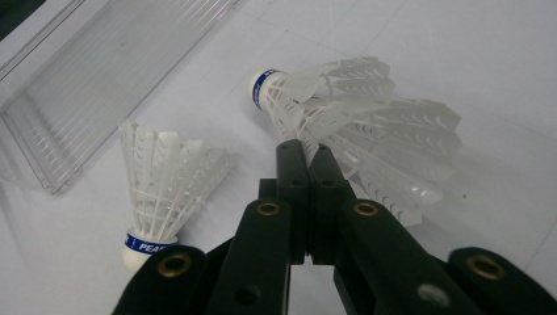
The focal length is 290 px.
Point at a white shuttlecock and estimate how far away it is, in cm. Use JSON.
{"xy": [331, 106], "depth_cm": 12.2}
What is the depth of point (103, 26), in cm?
27.9
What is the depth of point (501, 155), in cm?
13.1
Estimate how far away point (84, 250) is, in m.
0.181
